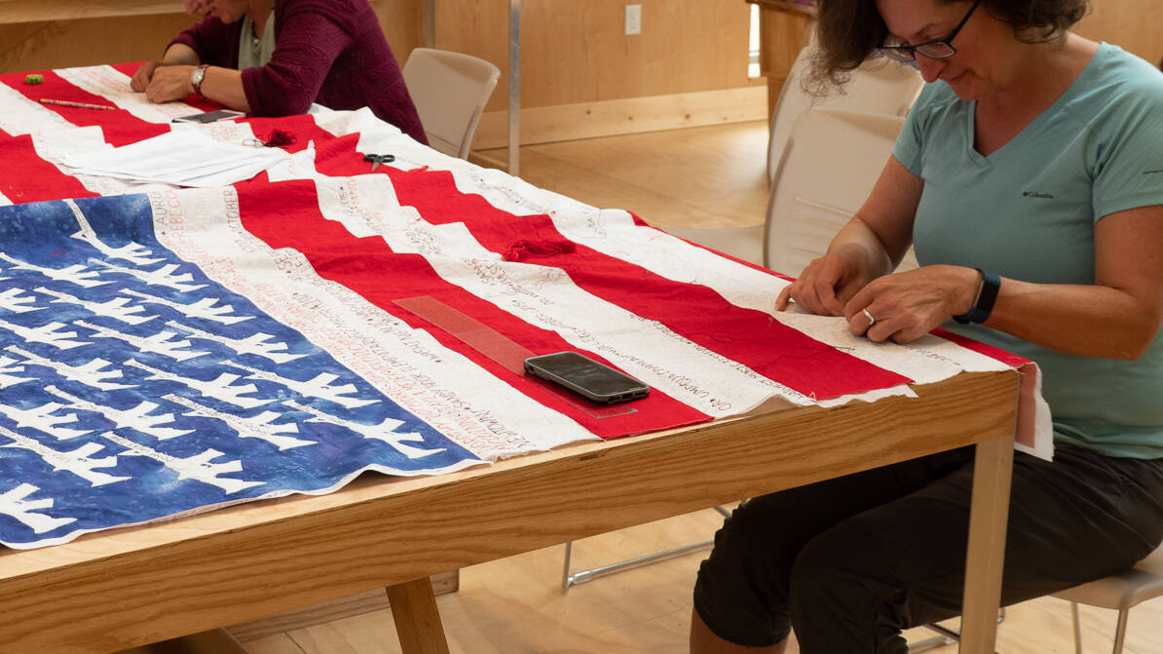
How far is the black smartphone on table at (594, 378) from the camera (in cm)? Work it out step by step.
Edges: (535, 355), (636, 400)
True size ≈ 9.3 cm
Size in the image = sqrt((636 - 535)^2 + (400 - 355)^2) = 111 px
Focal length ≈ 1490 px
Distance from the camera = focal length * true size / size in the image = 1490 * 9.3 / 111 = 124.8 cm
